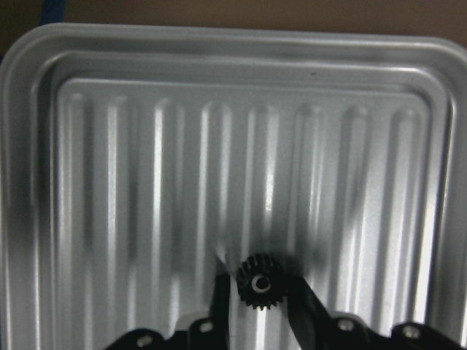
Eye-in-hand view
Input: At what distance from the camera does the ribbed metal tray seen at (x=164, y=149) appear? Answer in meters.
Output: Roughly 0.145 meters.
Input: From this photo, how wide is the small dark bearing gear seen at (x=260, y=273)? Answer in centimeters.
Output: Roughly 2.1 centimeters.
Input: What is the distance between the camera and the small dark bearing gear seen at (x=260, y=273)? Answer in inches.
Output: Roughly 5.7 inches.
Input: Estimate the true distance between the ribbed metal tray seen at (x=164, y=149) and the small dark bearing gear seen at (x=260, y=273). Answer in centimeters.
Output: Roughly 6.7 centimeters.
